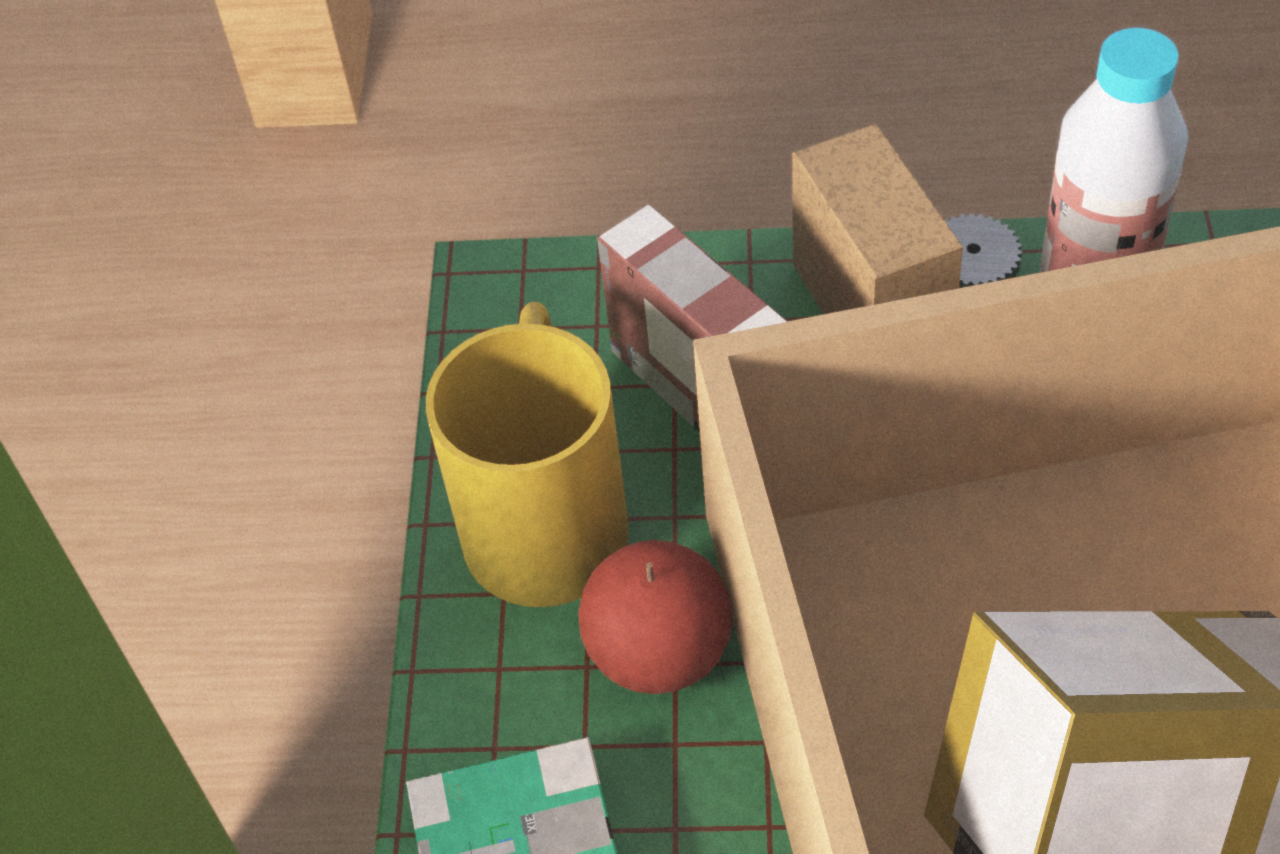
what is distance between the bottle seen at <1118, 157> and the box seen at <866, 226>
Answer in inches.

about 4.2 in

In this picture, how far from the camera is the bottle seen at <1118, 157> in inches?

about 30.4 in

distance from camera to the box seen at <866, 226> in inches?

about 31.5 in

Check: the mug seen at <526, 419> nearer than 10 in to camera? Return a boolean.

false

